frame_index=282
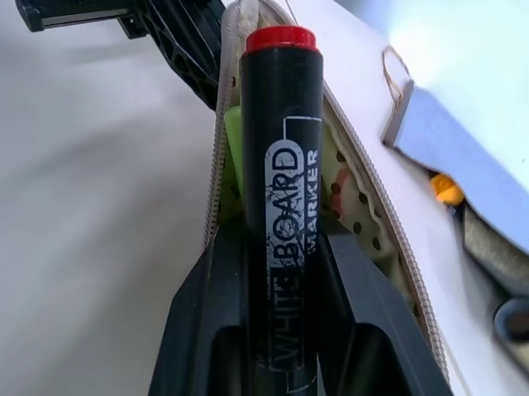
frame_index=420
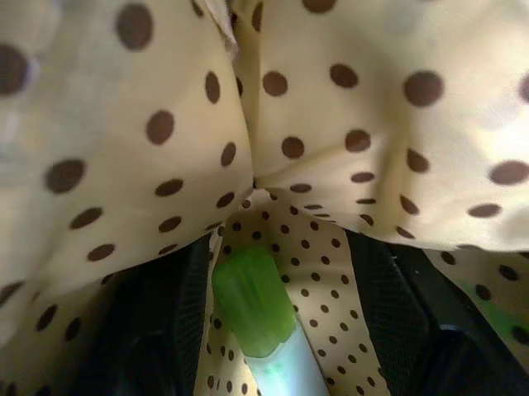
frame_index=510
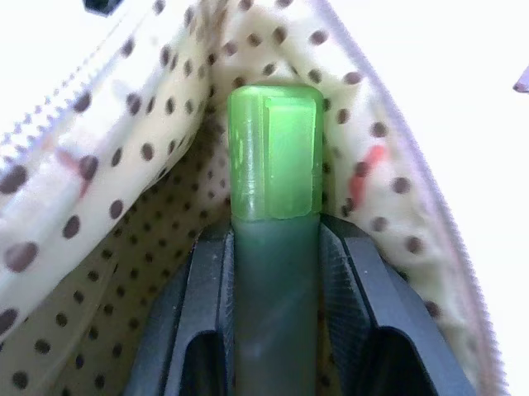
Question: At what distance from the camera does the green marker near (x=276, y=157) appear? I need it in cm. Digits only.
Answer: 8.2

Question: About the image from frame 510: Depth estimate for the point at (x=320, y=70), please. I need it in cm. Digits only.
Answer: 8.4

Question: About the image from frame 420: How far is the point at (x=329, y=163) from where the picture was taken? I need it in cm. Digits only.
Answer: 6.1

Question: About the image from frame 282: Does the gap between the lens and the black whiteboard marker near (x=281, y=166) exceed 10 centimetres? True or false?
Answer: False

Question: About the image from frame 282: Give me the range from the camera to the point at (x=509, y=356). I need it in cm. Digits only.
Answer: 27.4

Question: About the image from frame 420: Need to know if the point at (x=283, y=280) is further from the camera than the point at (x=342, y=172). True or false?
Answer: True

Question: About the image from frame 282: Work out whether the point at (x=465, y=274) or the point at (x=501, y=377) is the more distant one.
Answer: point at (x=465, y=274)

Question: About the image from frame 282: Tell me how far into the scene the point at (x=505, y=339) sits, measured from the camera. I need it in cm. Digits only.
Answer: 27.3

